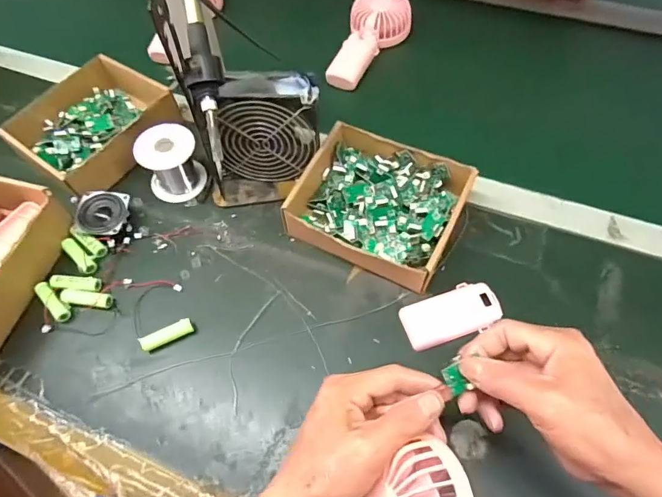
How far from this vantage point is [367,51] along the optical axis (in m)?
0.617

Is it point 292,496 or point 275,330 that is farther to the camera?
point 275,330

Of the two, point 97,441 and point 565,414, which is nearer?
point 565,414

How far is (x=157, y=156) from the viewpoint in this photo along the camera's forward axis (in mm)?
480

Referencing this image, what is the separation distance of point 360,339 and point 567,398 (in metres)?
0.202

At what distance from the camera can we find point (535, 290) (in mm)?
460

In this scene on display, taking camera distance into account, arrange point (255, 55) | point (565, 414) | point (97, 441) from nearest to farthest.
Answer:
point (565, 414) → point (97, 441) → point (255, 55)

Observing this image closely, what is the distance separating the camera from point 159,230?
502mm

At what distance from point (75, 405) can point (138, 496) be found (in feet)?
0.337

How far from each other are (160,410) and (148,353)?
0.058 meters

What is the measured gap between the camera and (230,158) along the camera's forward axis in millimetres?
494

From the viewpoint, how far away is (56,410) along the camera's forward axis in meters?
0.407

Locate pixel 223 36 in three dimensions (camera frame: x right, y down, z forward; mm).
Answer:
(-187, -370, 779)

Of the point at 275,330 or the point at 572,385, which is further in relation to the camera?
the point at 275,330

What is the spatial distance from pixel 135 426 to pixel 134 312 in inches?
4.35

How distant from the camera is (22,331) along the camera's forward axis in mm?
448

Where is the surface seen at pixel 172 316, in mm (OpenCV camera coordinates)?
(-159, 68, 449)

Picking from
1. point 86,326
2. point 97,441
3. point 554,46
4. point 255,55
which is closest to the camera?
point 97,441

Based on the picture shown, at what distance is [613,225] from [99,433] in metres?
0.552

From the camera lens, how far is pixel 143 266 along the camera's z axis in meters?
0.480

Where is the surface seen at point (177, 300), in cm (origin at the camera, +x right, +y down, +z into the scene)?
(-15.8, 5.4, 46.0)

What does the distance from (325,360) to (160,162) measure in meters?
0.274

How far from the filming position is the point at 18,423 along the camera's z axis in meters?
0.402
